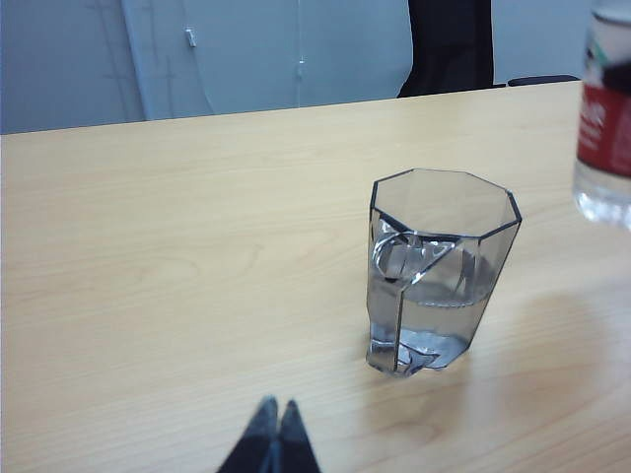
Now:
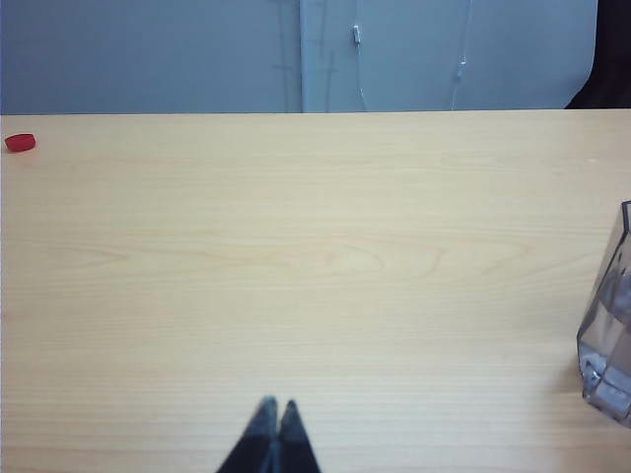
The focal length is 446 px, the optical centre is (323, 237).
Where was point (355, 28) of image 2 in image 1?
[188, 31]
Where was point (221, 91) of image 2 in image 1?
[46, 106]
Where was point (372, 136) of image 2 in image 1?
[196, 141]
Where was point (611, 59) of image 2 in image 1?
[426, 51]
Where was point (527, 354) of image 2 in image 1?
[331, 330]
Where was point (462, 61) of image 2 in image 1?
[301, 60]
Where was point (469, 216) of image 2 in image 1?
[287, 209]
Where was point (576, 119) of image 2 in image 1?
[386, 109]
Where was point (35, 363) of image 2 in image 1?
out of view
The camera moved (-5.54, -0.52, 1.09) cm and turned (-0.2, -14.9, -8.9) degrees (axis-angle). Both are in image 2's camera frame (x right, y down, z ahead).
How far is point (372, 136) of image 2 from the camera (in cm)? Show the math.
Same point in image 1: (196, 141)
Lens distortion: small
Corrected for the turn = (196, 141) rotated by (0.2, 14.9, 8.9) degrees = (331, 134)
Disparity in x = 331 − 372 = -41 px
Pixels from centre = 331 − 323 = 8 px
Depth = (focal length × move right − pixels from centre × move ahead) / disparity = (446 × (-5.54) − 8 × 1.09) / (-41) = (-2470.84 − 8.72) / (-41) = -2479.56 / (-41) = 60.5 cm
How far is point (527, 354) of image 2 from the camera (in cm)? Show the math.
Same point in image 1: (331, 330)
Lens distortion: small
Corrected for the turn = (331, 330) rotated by (0.2, 14.9, 8.9) degrees = (434, 341)
Disparity in x = 434 − 527 = -93 px
Pixels from centre = 434 − 323 = 111 px
Depth = (focal length × move right − pixels from centre × move ahead) / disparity = (446 × (-5.54) − 111 × 1.09) / (-93) = (-2470.84 − 120.99) / (-93) = -2591.83 / (-93) = 27.9 cm
